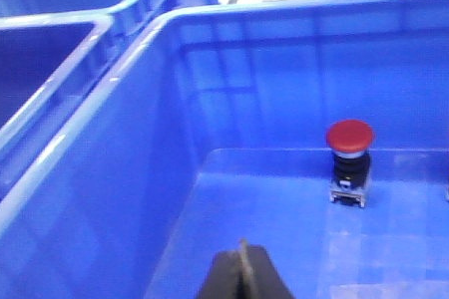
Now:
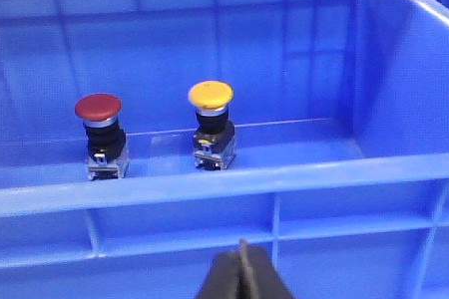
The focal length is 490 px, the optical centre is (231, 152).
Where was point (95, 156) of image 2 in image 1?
[340, 183]
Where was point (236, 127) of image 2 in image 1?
out of view
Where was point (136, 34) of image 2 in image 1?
[395, 53]
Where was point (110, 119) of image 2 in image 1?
[360, 151]
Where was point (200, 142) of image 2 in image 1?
out of view
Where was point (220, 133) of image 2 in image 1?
out of view
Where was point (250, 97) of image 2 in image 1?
out of view
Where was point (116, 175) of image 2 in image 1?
[358, 201]
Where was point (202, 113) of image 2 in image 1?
out of view
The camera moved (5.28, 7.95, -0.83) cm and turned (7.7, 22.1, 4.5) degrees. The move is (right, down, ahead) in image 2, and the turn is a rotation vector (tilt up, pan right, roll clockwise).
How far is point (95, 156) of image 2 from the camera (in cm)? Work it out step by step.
In image 1: (340, 183)
Lens distortion: small
Corrected for the turn = (340, 183) rotated by (-7.7, -22.1, -4.5) degrees = (153, 249)
Shift in y = 249 − 156 = 93 px
Pixels from centre = 249 − 152 = 97 px
Depth = (focal length × move down − pixels from centre × move ahead) ÷ shift = (490 × 7.95 − 97 × (-0.83)) ÷ 93 = (3895.5 − (-80.51)) ÷ 93 = 3976.01 ÷ 93 = 42.8 cm
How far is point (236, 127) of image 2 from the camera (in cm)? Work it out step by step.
In image 1: out of view, so can't triangulate
Estimated depth ≈ 51.8 cm
